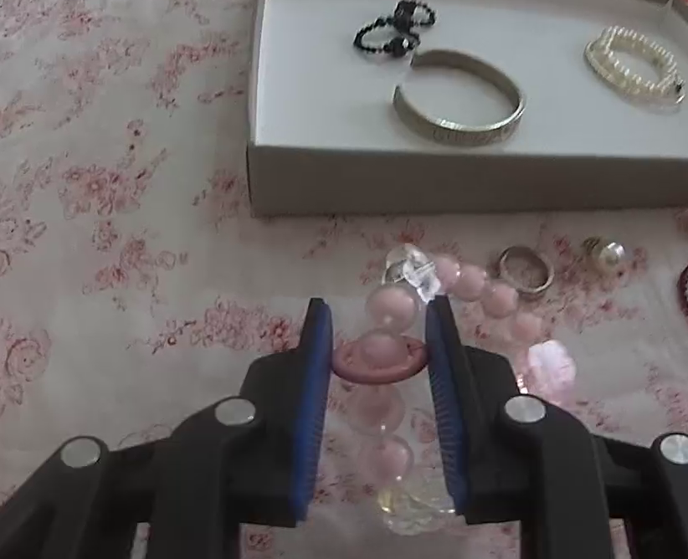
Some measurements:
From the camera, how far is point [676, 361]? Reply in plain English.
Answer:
0.166 m.
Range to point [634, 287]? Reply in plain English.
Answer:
About 0.185 m from the camera.
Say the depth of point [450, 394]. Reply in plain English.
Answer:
Somewhere near 0.087 m.
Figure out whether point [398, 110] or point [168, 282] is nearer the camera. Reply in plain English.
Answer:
Should be point [168, 282].
